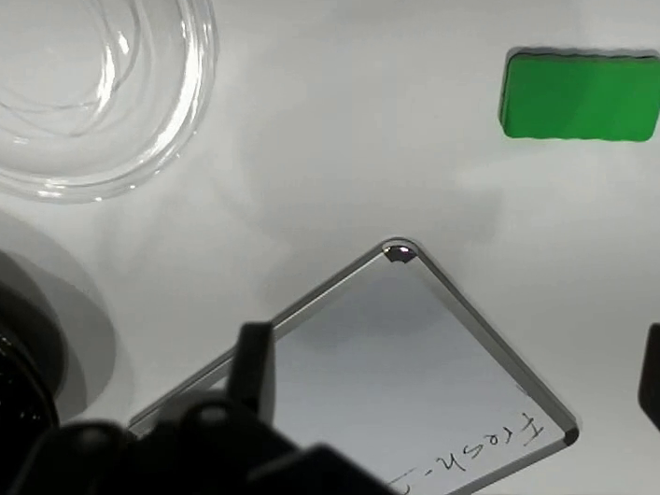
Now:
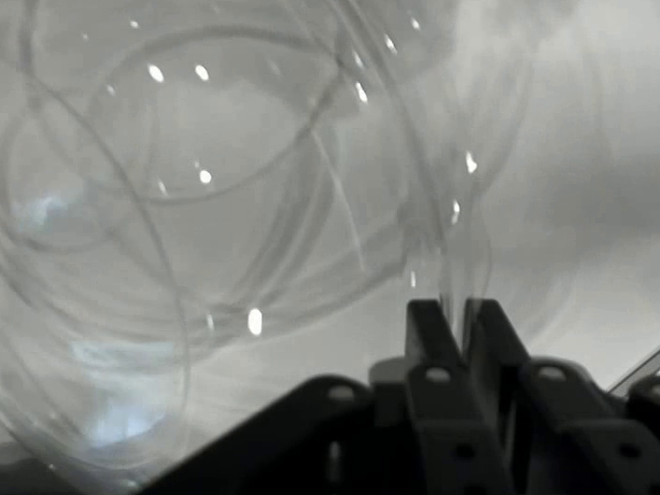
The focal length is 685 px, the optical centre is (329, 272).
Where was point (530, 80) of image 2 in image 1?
[286, 80]
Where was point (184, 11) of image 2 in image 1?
out of view
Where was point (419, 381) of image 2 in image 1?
on the gripper
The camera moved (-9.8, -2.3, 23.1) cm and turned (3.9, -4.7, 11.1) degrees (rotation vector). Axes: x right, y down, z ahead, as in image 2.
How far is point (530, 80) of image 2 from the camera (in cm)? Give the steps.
In image 1: (286, 80)
Lens distortion: small
Corrected for the turn = (286, 80) rotated by (-3.9, 4.7, -11.1) degrees = (311, 136)
Disparity in x = 311 − 530 = -219 px
Pixels from centre = 311 − 329 = -18 px
Depth = (focal length × move right − pixels from centre × move ahead) / disparity = (685 × (-9.8) − (-18) × 23.1) / (-219) = (-6713 − (-415.8)) / (-219) = -6297.2 / (-219) = 28.8 cm
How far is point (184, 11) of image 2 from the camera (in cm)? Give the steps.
In image 1: out of view, so can't triangulate
Depth ≈ 27.1 cm
